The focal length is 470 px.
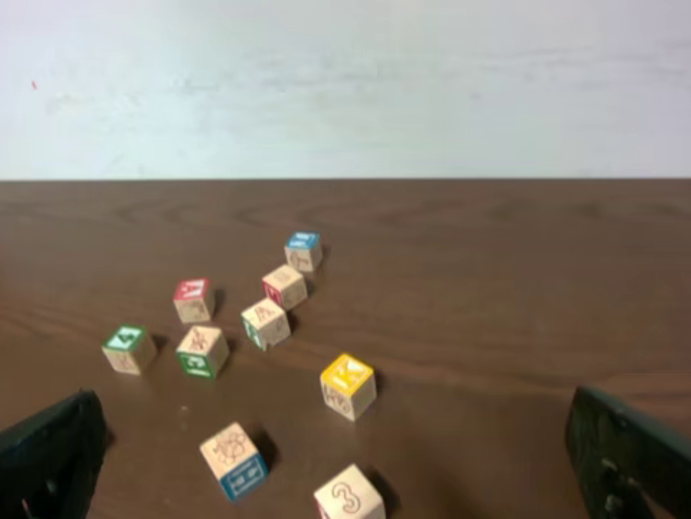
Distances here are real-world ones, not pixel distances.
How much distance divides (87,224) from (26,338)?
0.761 ft

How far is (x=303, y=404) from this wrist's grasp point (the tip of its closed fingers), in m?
0.28

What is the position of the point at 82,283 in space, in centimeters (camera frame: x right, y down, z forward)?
(-30.6, 2.8, 53.0)

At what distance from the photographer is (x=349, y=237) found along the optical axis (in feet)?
1.77

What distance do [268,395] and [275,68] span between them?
40.7 centimetres

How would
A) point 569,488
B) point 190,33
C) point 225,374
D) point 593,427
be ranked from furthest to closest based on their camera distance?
point 190,33, point 225,374, point 569,488, point 593,427

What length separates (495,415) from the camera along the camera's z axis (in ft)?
1.10

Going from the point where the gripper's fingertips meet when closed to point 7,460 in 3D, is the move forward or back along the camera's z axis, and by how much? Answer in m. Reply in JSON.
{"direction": "back", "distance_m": 0.029}

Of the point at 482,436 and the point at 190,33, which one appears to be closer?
the point at 482,436

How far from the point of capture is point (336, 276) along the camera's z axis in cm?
48.4

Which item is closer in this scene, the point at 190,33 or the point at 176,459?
the point at 176,459

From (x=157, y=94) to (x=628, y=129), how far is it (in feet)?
1.96

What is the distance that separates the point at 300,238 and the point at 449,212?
0.18 meters

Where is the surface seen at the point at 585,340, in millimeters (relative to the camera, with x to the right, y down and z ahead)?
(191, 65, 379)

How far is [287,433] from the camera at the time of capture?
0.34 m

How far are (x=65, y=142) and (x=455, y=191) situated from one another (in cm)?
62.0

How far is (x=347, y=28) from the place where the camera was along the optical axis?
1.752 ft

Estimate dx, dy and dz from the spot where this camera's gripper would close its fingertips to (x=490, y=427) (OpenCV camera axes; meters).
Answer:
(0.105, 0.083, 0.235)

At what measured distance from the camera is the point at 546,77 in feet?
1.69

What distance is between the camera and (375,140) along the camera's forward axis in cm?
60.6

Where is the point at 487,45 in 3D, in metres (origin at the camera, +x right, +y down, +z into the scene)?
(0.154, -0.233, 0.511)

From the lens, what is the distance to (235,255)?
0.54 meters

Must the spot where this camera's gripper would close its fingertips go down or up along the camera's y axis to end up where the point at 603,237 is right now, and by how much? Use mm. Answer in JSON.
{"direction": "up", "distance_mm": 57}

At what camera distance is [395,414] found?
346 mm

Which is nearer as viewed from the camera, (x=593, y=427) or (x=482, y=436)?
(x=593, y=427)

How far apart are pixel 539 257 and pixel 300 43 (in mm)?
366

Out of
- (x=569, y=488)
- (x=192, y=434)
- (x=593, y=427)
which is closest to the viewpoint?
(x=593, y=427)
